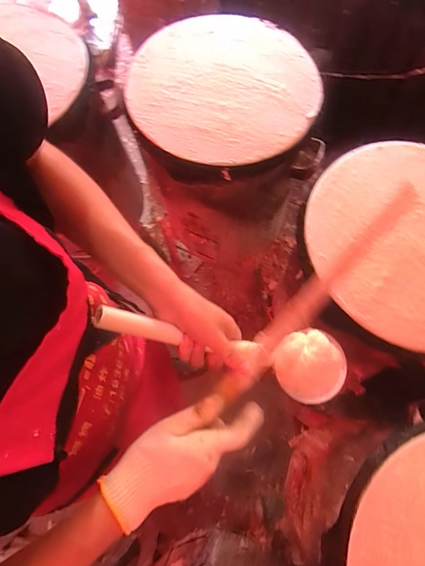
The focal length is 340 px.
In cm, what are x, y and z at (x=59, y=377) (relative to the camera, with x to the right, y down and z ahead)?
(-11.5, 7.2, 27.6)

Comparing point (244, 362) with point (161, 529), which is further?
point (161, 529)

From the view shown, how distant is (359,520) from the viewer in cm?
43.9

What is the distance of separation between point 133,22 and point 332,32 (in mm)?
673

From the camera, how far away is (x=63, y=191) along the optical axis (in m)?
0.369

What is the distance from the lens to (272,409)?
48.53 inches

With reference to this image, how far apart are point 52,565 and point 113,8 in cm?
212.1

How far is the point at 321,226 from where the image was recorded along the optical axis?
55.6 centimetres

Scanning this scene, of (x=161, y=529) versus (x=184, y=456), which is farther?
(x=161, y=529)

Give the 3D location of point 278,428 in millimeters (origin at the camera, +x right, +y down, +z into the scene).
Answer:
(235, 508, 1193)

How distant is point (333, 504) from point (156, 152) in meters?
0.679

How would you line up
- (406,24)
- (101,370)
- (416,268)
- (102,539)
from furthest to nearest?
(406,24) → (416,268) → (101,370) → (102,539)

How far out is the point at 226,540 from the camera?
2.685 feet

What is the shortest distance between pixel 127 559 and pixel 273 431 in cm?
59.5

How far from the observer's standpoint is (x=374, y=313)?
50.6cm

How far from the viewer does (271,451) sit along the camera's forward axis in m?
1.159

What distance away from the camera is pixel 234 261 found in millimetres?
1059

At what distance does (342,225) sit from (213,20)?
0.547 metres

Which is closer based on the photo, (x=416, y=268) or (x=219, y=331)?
(x=219, y=331)

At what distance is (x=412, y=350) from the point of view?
496mm

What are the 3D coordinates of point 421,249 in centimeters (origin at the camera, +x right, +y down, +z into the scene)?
(34.5, -5.5, 53.4)

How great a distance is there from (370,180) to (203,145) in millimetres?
305

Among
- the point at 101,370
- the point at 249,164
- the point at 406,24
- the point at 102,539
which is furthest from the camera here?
the point at 406,24
